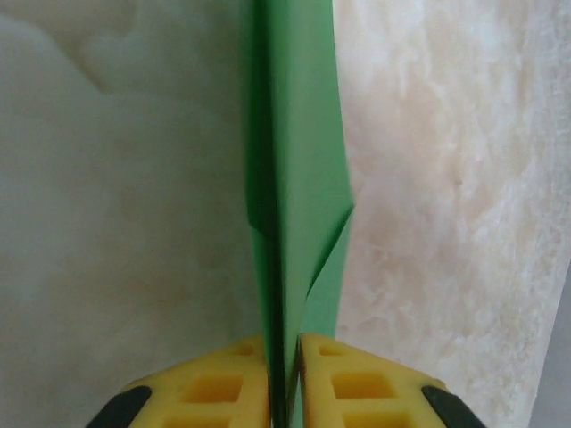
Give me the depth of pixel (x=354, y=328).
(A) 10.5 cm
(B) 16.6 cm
B

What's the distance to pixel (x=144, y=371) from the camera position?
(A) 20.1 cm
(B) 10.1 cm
B

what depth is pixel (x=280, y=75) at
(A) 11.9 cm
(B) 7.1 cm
A

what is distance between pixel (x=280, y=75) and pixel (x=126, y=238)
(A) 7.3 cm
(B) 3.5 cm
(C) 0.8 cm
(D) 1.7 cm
A

